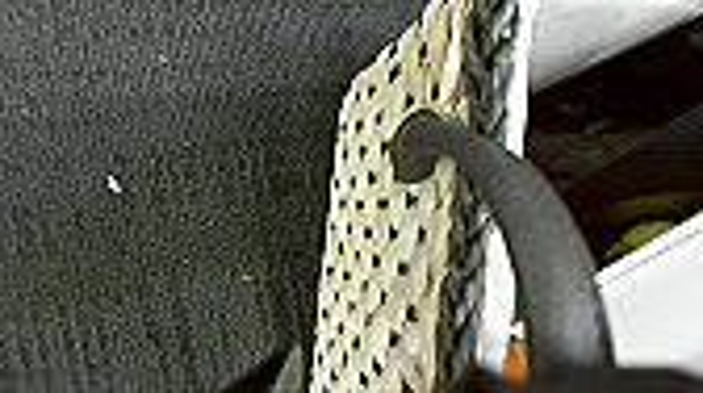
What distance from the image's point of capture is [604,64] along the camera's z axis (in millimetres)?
184

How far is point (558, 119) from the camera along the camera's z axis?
225 millimetres

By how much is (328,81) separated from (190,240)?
0.15 m

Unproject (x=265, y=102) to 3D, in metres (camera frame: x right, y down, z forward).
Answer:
(-0.057, -0.074, 0.265)

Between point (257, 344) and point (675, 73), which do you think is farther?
point (257, 344)

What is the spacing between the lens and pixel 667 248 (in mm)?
127

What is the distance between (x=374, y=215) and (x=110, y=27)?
0.21m

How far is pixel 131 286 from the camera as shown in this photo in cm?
23.5

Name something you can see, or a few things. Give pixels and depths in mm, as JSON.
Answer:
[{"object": "dark loop handle", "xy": [491, 198], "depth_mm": 84}, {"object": "floor", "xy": [156, 190], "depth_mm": 242}, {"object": "basket", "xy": [387, 261], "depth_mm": 173}]

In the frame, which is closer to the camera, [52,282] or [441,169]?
[441,169]

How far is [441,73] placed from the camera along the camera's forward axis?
0.448ft

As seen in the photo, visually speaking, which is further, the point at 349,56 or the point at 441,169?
the point at 349,56

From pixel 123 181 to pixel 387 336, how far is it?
0.620 feet

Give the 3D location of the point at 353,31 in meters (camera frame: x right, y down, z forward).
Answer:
(0.005, -0.137, 0.292)

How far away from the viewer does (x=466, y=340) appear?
0.11 metres

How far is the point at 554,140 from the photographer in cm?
23.2

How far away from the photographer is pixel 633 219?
194 mm

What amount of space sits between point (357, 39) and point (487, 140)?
22.6cm
